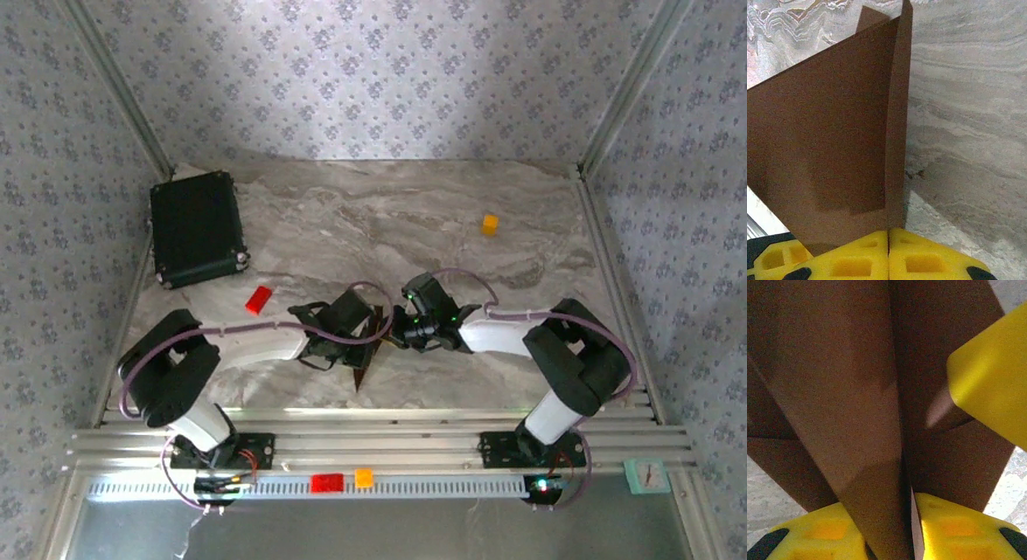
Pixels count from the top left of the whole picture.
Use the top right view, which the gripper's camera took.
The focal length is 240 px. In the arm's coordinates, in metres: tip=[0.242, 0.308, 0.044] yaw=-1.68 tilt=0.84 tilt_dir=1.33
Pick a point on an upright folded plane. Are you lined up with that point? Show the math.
Upright folded plane: at (823, 143)
Where the gripper would land if lowered vertically: (933, 212)
Error right in the image ≈ -0.023 m
Error up in the image ≈ 0.038 m
Image right, in the arm's axes = (cos(yaw), sin(yaw)) = (cos(-1.68), sin(-1.68)) = (-0.109, -0.994)
Image up, in the arm's axes = (-sin(yaw), cos(yaw)) = (0.994, -0.109)
Move = error right * image right + error up * image up = -0.023 * (-0.109, -0.994) + 0.038 * (0.994, -0.109) = (0.040, 0.019) m
Goal = tip + move = (0.242, 0.308) + (0.040, 0.019) = (0.282, 0.327) m
Length of the move = sqrt(0.040^2 + 0.019^2) = 0.044 m
Lined up (within 0.02 m)? 0.044 >= 0.02, so no
